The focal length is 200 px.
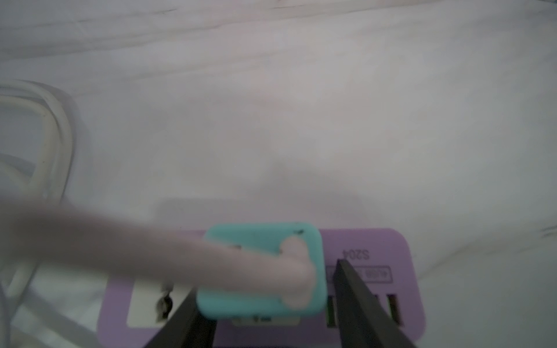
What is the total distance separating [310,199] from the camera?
139 millimetres

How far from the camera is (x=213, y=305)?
6.7cm

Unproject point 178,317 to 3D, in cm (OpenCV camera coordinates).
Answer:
(-3.1, 4.6, 6.4)

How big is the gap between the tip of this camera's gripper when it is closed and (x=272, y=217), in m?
0.043

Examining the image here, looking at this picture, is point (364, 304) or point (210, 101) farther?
point (210, 101)

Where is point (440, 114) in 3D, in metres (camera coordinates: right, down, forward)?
(0.145, -0.042, 0.167)

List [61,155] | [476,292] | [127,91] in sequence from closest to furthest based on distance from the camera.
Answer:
[476,292] → [61,155] → [127,91]

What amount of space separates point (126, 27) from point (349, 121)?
232 millimetres

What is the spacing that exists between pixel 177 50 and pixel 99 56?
71mm

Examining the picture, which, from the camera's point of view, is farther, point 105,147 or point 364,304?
point 105,147

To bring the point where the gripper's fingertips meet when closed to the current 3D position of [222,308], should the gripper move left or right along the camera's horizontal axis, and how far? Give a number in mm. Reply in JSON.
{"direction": "left", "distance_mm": 17}

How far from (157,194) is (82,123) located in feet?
0.288

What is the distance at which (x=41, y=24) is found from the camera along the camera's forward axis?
19.4 cm

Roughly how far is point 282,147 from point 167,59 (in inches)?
5.29

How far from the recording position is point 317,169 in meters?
0.147

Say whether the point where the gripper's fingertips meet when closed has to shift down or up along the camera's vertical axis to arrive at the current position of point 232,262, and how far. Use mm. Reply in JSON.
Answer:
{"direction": "up", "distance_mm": 19}

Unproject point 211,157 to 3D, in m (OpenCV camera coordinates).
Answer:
(-0.046, -0.007, 0.148)

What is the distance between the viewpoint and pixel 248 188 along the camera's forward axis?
0.461 feet

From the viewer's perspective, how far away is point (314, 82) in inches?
6.92

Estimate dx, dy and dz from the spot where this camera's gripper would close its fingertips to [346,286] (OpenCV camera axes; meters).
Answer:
(0.028, -0.007, -0.020)

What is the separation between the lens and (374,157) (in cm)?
15.2

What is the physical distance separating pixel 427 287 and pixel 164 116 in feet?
0.716

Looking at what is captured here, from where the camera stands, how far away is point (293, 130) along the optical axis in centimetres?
15.8

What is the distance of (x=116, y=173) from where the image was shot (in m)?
0.141

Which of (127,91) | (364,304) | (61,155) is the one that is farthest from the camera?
(127,91)

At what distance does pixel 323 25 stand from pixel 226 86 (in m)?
0.122

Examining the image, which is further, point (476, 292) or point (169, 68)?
point (169, 68)
